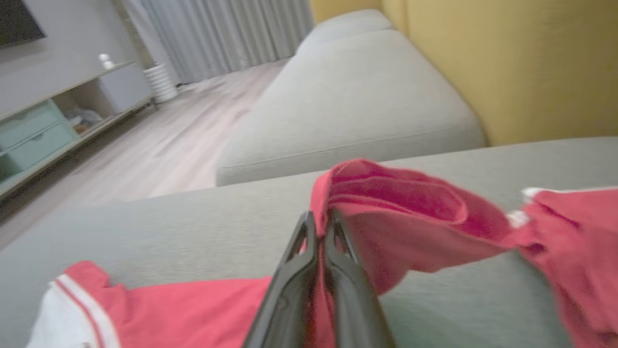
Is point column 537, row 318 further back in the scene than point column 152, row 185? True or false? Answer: False
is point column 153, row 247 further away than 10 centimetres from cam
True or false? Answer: True
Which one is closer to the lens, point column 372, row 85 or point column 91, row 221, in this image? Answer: Point column 91, row 221
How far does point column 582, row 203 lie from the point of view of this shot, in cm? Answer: 17.4 centimetres
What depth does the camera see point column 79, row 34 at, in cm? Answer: 252.1 centimetres
